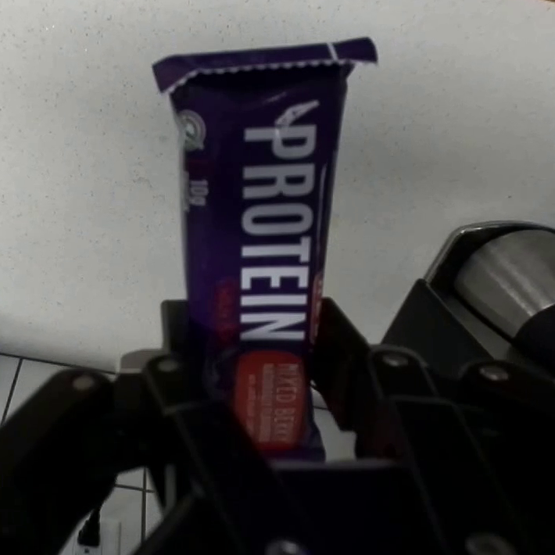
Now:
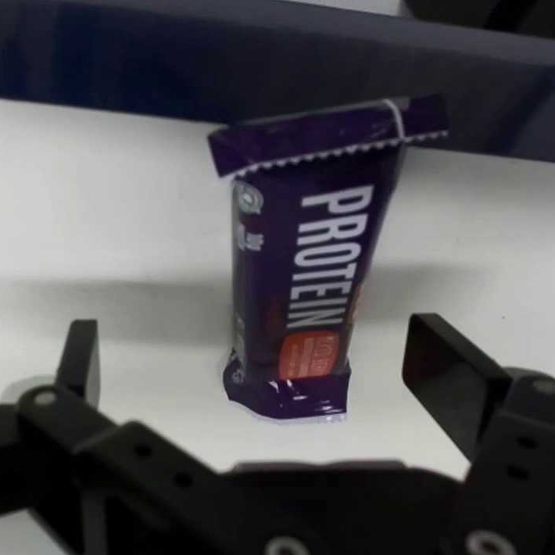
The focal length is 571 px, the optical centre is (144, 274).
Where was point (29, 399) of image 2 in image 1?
on the gripper
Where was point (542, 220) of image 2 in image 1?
out of view
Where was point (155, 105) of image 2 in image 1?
out of view
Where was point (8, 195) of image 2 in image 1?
out of view
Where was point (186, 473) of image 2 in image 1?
on the gripper
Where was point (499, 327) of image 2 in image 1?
out of view
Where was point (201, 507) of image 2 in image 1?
on the gripper
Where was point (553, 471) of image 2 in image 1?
on the gripper
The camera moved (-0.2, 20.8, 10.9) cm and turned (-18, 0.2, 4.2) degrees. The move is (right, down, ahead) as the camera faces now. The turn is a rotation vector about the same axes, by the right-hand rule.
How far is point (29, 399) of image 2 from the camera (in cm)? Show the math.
Same point in image 1: it moves with the camera, so can't triangulate
Depth by eye ≈ 11.1 cm
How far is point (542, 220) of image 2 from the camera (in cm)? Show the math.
Same point in image 1: out of view, so can't triangulate
Depth by eye ≈ 16.9 cm
